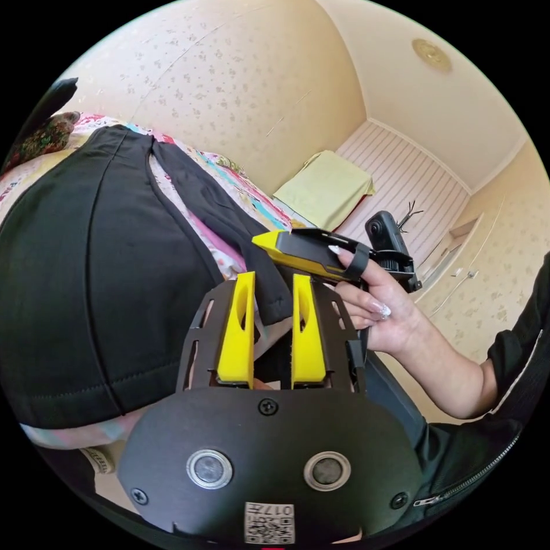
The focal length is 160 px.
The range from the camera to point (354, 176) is 188.9 cm.
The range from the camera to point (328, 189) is 200.9 cm.
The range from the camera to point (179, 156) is 53.2 cm.
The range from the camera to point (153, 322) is 10.9 cm.
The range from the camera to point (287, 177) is 216.1 cm.
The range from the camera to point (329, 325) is 8.3 cm.
